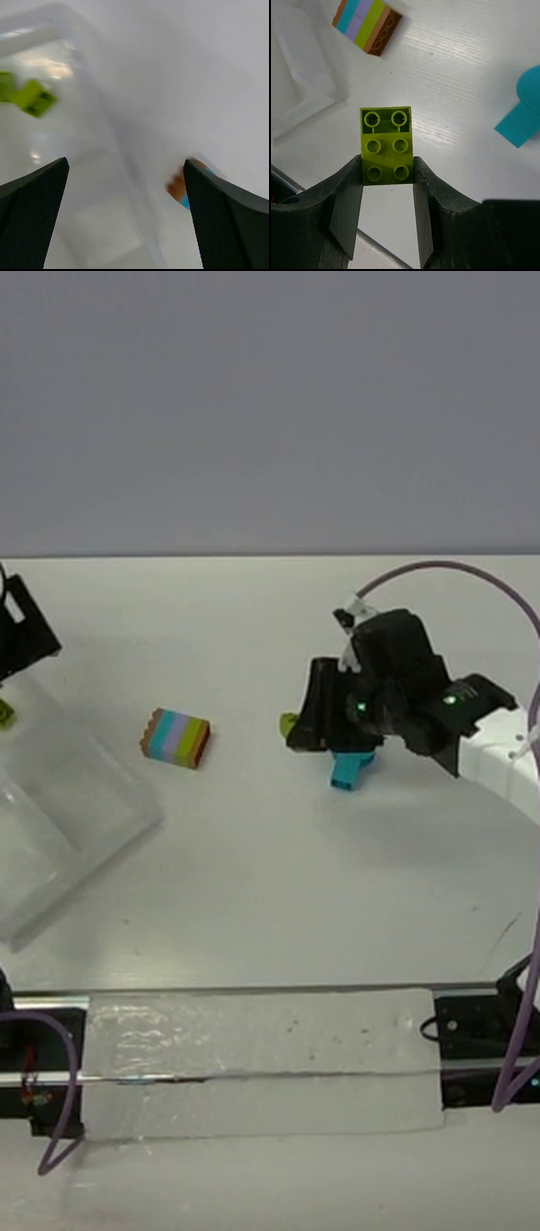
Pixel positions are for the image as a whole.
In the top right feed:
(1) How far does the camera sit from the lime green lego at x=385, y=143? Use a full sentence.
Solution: By my estimate, the lime green lego at x=385, y=143 is 13.2 cm from the camera.
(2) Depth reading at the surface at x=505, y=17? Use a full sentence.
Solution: In camera coordinates, the surface at x=505, y=17 has a depth of 23.7 cm.
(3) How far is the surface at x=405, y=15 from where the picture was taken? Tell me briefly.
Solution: The surface at x=405, y=15 sits 28.6 cm from the camera.
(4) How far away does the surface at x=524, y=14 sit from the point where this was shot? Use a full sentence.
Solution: The surface at x=524, y=14 has a depth from the camera of 22.9 cm.
